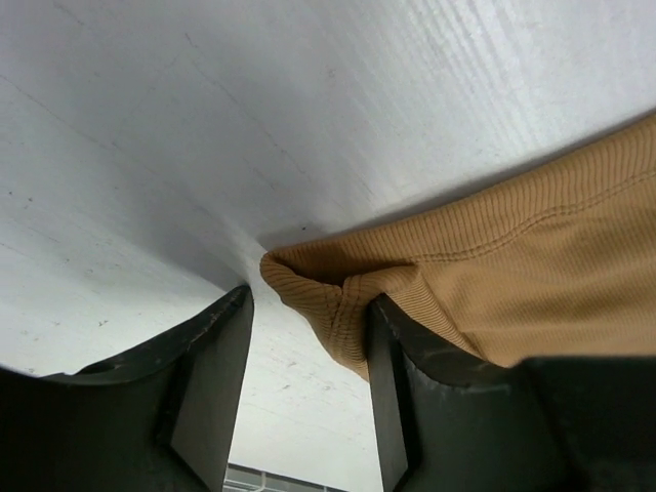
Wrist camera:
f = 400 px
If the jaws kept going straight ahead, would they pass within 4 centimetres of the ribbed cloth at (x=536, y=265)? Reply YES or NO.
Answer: NO.
